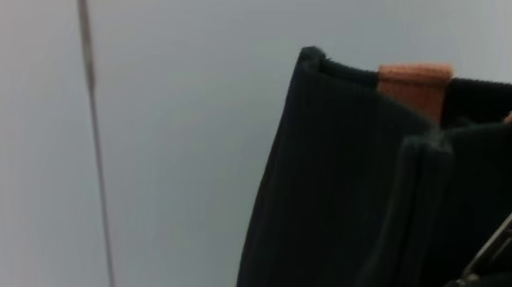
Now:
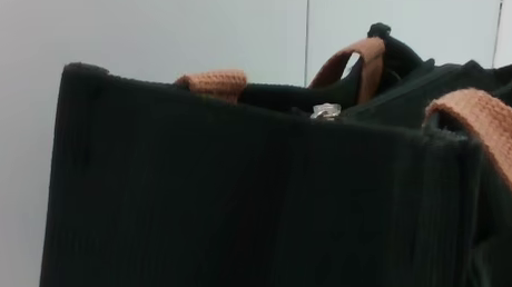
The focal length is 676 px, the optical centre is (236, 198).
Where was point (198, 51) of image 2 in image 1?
[465, 27]
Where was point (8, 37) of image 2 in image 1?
[301, 16]
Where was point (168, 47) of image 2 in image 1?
[438, 23]
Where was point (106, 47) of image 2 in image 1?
[382, 24]
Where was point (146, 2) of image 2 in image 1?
out of view
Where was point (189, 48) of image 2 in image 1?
[457, 24]
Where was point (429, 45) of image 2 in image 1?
out of view
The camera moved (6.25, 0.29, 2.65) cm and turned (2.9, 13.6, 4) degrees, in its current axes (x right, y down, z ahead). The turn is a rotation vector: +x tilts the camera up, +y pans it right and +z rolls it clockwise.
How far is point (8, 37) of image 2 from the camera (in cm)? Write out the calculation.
Match in image 1: (301, 16)
Lens distortion: small
With the camera's turn undone = (301, 16) rotated by (-2.9, -13.6, -4) degrees = (128, 53)
Shift in x = 128 - 8 = 120 px
Pixels from centre = 128 - 236 = -108 px
Depth = (focal length × move right - pixels from centre × move ahead) / shift = (676 × 6.25 - (-108) × 2.65) / 120 = (4225 - (-286.2)) / 120 = 4511.2 / 120 = 37.6 cm
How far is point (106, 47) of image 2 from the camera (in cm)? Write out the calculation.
Match in image 1: (382, 24)
Lens distortion: small
With the camera's turn undone = (382, 24) rotated by (-2.9, -13.6, -4) degrees = (208, 59)
Shift in x = 208 - 106 = 102 px
Pixels from centre = 208 - 236 = -28 px
Depth = (focal length × move right - pixels from centre × move ahead) / shift = (676 × 6.25 - (-28) × 2.65) / 102 = (4225 - (-74.2)) / 102 = 4299.2 / 102 = 42.1 cm
